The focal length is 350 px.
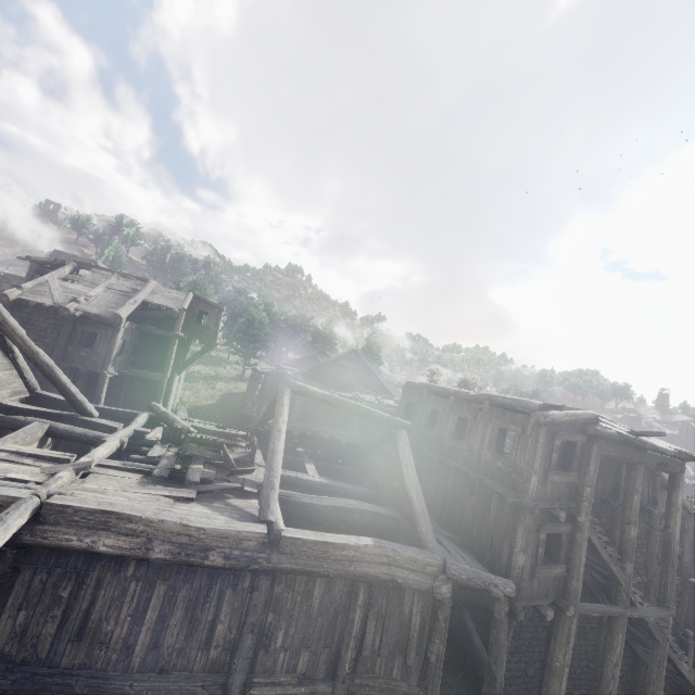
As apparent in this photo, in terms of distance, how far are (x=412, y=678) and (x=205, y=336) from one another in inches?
865

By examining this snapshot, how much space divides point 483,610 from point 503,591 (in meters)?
5.28

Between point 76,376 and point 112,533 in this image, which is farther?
point 76,376

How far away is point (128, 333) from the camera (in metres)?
20.7

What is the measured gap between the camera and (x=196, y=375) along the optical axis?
39.4 meters

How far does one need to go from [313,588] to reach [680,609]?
18.4 metres

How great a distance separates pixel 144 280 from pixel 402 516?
2205 centimetres

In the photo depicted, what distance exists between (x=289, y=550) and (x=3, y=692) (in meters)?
5.46

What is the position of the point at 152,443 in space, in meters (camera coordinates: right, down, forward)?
(-6.45, 3.18, 11.50)

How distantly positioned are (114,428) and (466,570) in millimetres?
12334

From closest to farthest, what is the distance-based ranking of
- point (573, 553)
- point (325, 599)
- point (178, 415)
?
point (325, 599), point (573, 553), point (178, 415)

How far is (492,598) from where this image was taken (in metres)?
9.66

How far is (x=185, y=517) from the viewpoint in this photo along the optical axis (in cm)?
764

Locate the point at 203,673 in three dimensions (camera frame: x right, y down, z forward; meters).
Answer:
(-3.01, 6.83, 7.28)

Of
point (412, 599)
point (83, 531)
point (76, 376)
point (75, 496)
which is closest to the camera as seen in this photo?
point (83, 531)

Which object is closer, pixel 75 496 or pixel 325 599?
pixel 75 496

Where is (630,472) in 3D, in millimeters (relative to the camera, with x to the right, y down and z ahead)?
(9724, 4312, 11945)

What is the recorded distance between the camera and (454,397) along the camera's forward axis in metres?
14.9

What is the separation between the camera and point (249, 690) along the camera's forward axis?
7.46m

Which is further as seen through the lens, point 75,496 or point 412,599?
point 412,599

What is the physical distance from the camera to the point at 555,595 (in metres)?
10.7

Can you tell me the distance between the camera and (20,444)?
9.39 meters

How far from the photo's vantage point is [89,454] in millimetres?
9344
